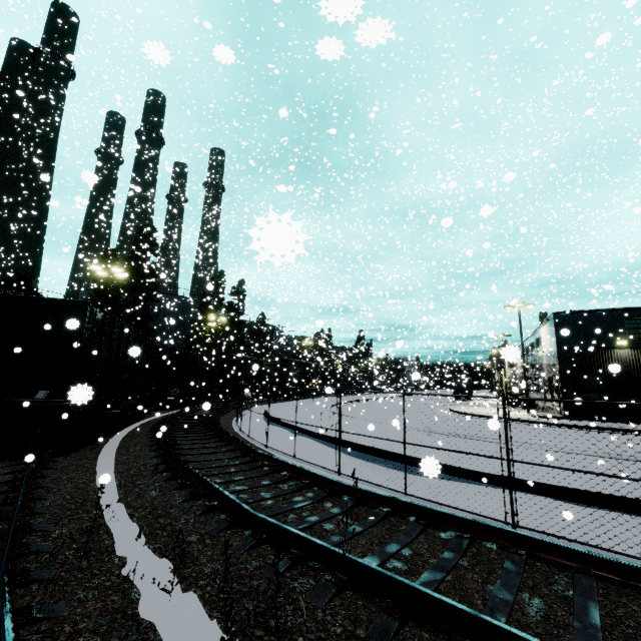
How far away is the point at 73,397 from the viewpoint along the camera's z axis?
222 cm

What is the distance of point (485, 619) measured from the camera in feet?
8.69

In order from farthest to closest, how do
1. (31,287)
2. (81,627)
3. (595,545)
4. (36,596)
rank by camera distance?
(31,287)
(595,545)
(36,596)
(81,627)

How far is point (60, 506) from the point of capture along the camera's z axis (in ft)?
17.8

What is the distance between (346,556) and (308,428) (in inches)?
465

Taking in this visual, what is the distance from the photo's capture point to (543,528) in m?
5.32

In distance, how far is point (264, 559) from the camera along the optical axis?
393 cm

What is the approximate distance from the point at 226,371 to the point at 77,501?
30.4 m

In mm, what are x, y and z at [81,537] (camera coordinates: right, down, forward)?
(-3322, 3015, 4457)

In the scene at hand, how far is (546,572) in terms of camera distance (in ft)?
12.5

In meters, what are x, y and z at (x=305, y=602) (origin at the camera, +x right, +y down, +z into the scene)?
(-0.14, 2.80, 3.18)

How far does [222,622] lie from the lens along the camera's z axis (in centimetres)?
302

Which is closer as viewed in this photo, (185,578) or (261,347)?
(185,578)

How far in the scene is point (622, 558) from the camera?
4422 millimetres

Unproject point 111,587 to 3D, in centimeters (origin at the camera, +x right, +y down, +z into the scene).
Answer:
(-224, 287, 345)

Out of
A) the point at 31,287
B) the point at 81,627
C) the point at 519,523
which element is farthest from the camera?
the point at 31,287

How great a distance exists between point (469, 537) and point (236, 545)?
3.16 meters

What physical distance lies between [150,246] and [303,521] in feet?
130

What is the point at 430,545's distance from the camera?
4.41m

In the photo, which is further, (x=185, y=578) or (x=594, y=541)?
(x=594, y=541)

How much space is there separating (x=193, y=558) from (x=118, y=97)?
29.1 ft

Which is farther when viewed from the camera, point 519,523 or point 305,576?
point 519,523

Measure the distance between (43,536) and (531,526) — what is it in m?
7.37
